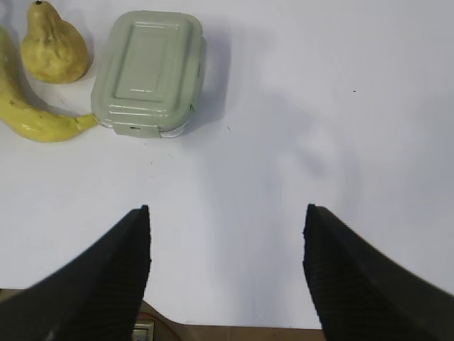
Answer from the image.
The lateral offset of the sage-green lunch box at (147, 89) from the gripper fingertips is 7.2 centimetres to the left.
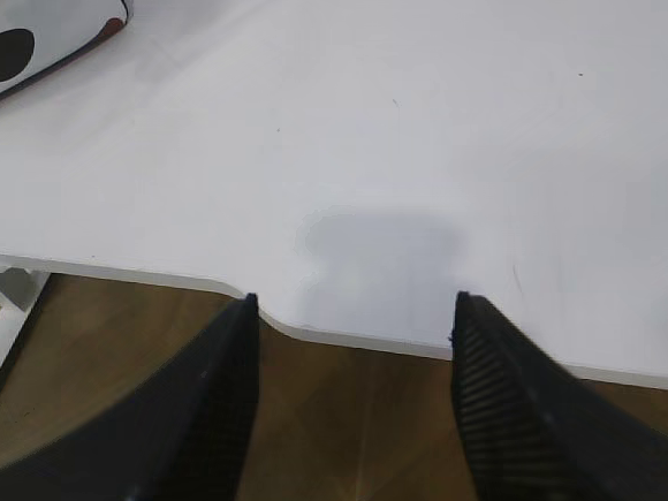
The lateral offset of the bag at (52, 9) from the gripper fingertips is 21.8 centimetres to the left.
